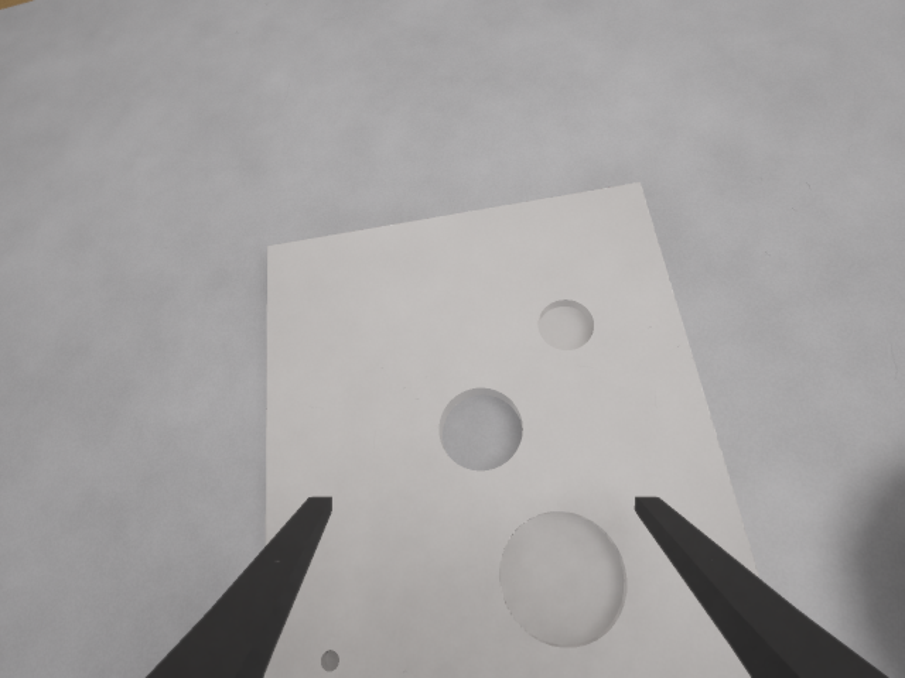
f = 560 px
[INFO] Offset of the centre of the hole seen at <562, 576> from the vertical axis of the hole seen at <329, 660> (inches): 3
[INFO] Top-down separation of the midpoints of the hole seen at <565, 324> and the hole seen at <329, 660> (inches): 5
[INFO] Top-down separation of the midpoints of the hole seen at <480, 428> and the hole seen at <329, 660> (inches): 3
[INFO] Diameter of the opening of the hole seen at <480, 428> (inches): 1
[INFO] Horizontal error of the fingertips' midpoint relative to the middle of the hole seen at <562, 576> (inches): 1
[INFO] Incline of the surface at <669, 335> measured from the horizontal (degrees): 0
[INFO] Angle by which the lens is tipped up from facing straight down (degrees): 22
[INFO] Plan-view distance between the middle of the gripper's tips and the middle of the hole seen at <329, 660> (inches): 2
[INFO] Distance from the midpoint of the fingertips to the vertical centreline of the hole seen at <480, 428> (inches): 1
